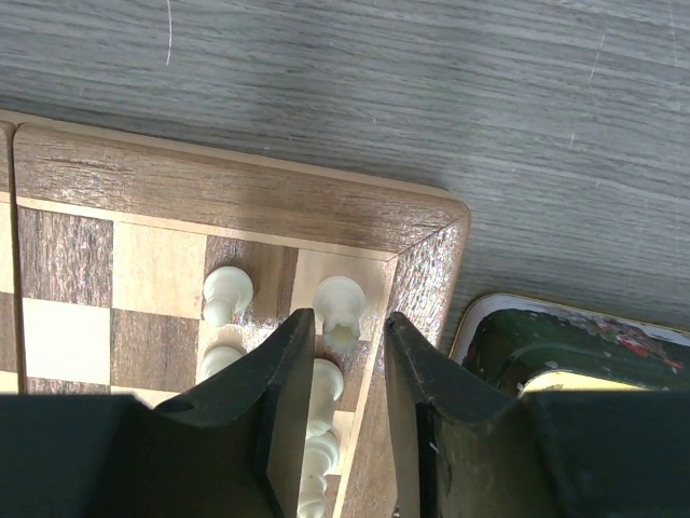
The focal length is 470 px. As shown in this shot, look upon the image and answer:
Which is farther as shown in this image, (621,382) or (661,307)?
(661,307)

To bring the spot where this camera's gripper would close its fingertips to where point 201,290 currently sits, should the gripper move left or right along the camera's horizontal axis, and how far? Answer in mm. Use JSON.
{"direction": "left", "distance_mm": 49}

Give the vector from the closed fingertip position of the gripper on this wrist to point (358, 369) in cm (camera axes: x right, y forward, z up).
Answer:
(0.5, 2.1, -2.0)

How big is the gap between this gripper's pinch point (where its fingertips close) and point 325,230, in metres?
0.030

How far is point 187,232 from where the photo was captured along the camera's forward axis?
0.150m

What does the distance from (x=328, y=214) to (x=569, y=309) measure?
0.110 m

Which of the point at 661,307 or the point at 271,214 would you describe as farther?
the point at 661,307

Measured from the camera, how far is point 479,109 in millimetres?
166

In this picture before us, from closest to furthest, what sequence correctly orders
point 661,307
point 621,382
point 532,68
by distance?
point 621,382, point 532,68, point 661,307

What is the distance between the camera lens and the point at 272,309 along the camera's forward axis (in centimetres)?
16.0

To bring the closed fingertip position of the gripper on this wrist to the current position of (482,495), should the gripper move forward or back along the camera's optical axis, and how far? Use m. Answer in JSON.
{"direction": "back", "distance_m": 0.102}

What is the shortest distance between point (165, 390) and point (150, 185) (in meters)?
0.074

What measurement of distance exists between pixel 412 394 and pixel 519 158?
0.400ft

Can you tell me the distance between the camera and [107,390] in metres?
0.168

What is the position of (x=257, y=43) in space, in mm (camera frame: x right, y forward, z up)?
(-29, 157, 72)

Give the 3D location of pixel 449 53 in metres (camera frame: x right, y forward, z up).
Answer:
(0.036, 0.160, 0.071)

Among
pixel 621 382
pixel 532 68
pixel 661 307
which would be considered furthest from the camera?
pixel 661 307

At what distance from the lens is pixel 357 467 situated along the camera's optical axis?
18.5cm

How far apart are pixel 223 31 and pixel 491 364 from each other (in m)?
0.143

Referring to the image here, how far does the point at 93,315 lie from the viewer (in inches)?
6.23

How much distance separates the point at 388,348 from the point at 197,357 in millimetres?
76

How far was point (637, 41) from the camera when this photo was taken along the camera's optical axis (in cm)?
16.0

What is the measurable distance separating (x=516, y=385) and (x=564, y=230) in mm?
72

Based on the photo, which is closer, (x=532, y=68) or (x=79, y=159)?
(x=79, y=159)

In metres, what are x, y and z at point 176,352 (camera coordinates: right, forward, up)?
(-0.059, 0.164, -0.033)

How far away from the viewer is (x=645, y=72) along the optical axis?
0.164m

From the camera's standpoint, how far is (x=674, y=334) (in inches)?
7.56
